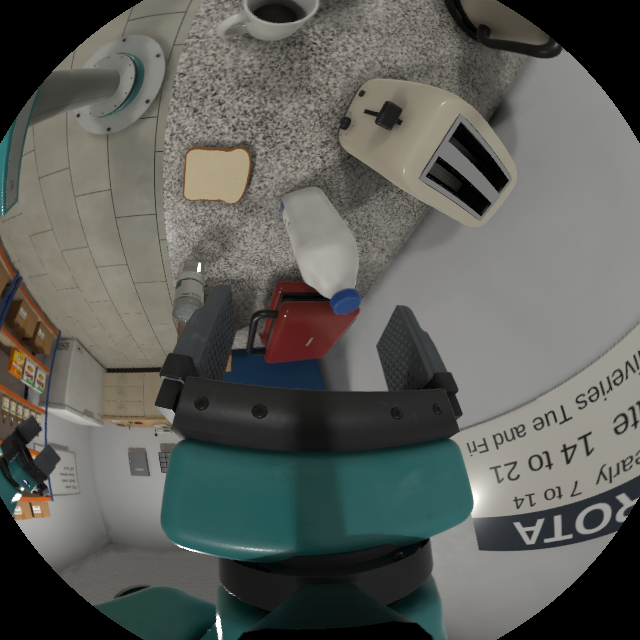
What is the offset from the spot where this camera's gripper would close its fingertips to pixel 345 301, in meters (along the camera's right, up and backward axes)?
(0.037, 0.024, -0.152)

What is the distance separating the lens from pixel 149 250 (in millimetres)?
1139

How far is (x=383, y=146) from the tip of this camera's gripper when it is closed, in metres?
0.230

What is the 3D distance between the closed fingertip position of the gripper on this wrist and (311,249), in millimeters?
176

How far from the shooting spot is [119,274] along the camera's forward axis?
115.7 centimetres

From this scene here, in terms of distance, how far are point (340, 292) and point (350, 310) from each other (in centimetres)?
3.6

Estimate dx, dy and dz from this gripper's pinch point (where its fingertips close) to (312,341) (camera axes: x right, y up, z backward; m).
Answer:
(-0.018, -0.065, -0.526)

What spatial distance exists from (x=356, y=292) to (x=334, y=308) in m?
0.036

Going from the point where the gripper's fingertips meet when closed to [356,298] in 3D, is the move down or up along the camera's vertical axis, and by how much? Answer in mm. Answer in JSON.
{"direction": "up", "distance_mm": 28}

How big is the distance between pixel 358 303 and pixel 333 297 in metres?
0.036

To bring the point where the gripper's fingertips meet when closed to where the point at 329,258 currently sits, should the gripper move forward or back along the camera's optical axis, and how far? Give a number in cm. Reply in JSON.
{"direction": "forward", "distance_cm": 15.2}

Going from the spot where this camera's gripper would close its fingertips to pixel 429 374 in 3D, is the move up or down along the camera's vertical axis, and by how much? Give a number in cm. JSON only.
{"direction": "down", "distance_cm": 2.5}

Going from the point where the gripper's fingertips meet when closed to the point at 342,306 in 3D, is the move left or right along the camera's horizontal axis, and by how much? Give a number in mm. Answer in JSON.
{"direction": "right", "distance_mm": 34}

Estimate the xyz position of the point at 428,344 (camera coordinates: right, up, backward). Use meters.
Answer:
(0.055, -0.013, -0.103)

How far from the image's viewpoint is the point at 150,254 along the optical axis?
1.167 metres

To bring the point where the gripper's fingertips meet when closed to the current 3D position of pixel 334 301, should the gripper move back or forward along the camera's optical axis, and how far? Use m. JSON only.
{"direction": "forward", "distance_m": 0.154}

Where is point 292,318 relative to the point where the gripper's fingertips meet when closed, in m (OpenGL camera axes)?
(-0.061, 0.003, -0.387)

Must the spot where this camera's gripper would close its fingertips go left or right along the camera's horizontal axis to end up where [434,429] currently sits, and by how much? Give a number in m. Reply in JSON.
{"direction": "right", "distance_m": 0.043}

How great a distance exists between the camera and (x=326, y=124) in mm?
265

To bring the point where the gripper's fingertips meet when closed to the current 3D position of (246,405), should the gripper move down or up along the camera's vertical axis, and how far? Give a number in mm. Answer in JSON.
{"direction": "down", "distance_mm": 25}
